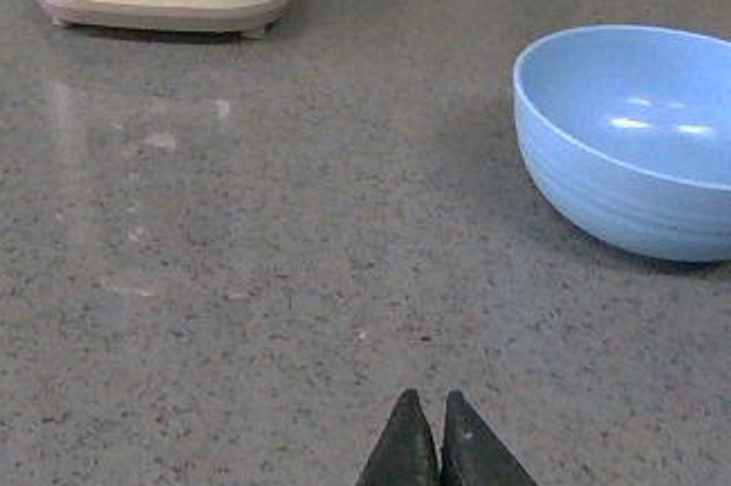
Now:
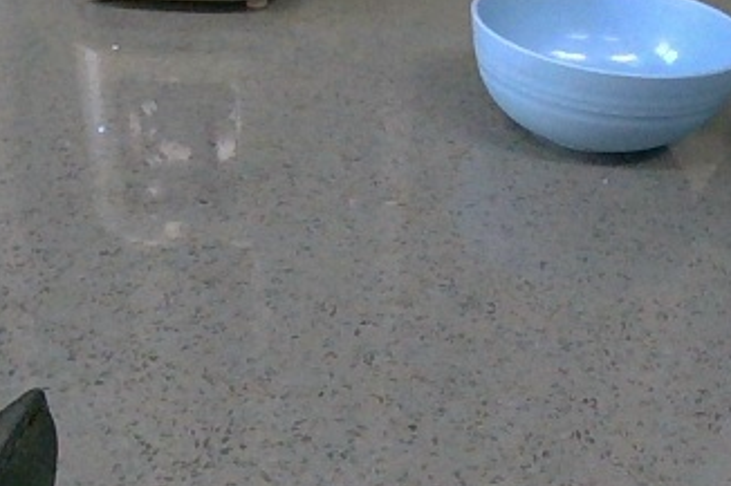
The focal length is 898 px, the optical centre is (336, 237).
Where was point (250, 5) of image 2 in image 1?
[244, 36]
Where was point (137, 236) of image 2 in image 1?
[92, 390]
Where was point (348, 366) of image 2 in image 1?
out of view
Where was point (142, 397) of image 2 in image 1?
out of view
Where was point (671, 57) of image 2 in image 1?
out of view
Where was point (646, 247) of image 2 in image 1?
out of view
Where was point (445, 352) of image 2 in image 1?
out of view
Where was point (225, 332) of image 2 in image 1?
out of view
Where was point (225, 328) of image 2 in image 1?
out of view
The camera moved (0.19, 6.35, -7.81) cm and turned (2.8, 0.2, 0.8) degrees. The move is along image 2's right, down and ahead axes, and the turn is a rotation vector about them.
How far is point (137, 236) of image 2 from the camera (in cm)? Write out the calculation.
In image 1: (92, 390)
Lens distortion: small
With the camera's turn undone = (92, 390) rotated by (-2.8, -0.2, -0.8) degrees = (89, 439)
Parallax in y = 439 - 236 = 203 px
Pixels from centre = 439 - 237 = 202 px
Depth = (focal length * move down - pixels from centre * move ahead) / parallax = (898 * 6.35 - 202 * (-7.81)) / 203 = (5702.3 - (-1577.62)) / 203 = 7279.92 / 203 = 35.9 cm
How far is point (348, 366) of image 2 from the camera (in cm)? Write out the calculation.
In image 1: out of view, so can't triangulate
Depth by eye ~ 29.5 cm
